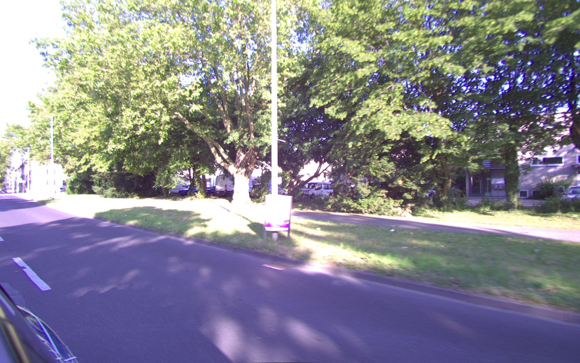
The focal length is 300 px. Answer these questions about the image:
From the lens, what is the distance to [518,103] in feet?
42.2

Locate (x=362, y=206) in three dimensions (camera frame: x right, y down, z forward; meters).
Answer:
(3.86, 1.27, 15.21)

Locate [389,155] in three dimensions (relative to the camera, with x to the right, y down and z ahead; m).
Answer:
(5.40, -1.29, 15.69)

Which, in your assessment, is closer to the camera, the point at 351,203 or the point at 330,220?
the point at 330,220

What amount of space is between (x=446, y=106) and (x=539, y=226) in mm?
9336

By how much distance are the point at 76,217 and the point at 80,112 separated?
81.6 feet

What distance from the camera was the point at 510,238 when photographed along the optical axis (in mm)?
6822

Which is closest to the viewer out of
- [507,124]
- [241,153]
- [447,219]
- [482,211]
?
[447,219]

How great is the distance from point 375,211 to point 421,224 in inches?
223

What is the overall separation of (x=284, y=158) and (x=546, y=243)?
18.1 metres

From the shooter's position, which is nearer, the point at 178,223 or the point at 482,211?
the point at 178,223

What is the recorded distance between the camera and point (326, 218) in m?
11.3

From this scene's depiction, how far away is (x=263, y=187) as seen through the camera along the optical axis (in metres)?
26.0

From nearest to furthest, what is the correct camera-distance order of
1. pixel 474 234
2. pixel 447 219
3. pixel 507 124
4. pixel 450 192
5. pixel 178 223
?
1. pixel 474 234
2. pixel 178 223
3. pixel 447 219
4. pixel 507 124
5. pixel 450 192

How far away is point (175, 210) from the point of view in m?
14.4

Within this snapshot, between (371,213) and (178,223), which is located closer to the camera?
(178,223)

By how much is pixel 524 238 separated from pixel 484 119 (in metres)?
8.03

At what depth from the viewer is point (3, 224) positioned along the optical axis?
11172 mm

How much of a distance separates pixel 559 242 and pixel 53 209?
24431 mm

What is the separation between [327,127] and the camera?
22.3 meters

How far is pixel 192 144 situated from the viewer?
30.3 metres

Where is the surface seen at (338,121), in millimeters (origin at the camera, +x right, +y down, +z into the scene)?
(4117, -4397, 23255)

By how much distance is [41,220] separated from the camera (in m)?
12.6
